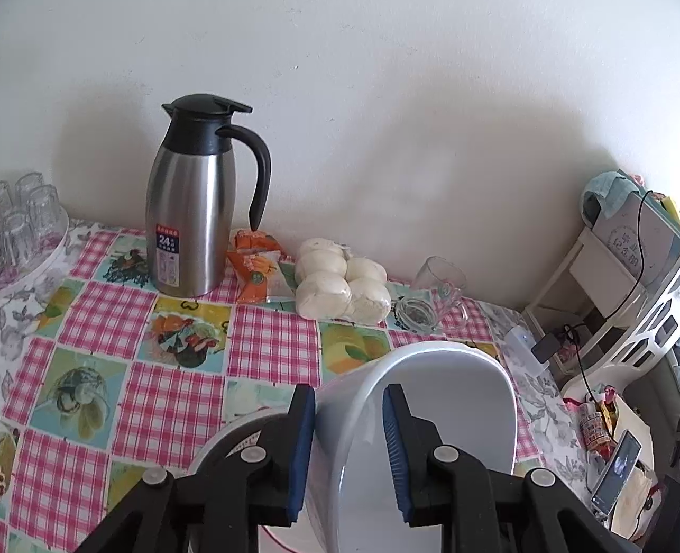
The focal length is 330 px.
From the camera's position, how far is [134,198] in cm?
49.9

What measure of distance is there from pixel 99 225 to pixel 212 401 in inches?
16.72

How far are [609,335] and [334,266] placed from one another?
25.26 inches

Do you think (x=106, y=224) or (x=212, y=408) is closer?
(x=212, y=408)

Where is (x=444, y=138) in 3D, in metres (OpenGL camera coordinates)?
(0.179, 0.243, -0.511)

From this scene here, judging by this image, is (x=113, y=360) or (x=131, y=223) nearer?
(x=113, y=360)

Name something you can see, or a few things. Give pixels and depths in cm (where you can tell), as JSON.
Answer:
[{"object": "bowl", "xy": [472, 405], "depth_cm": 15.2}, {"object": "orange snack packet", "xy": [256, 264], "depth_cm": 47.7}, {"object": "glass mug", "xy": [436, 291]}, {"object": "steel thermos jug", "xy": [195, 201], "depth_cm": 36.4}]

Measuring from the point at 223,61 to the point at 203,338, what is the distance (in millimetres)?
410

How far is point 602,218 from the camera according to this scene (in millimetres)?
544

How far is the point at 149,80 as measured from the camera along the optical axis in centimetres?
38.3

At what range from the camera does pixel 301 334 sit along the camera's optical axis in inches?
18.05

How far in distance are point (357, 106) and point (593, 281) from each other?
2.037 feet

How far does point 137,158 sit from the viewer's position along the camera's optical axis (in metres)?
0.459

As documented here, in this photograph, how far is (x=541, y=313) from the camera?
0.768 metres

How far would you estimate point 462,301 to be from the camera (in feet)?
2.189

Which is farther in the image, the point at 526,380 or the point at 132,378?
the point at 526,380

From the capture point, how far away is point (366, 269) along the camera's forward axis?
51.2 cm

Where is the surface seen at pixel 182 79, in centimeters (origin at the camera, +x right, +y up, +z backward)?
(-24.3, 31.4, -39.5)
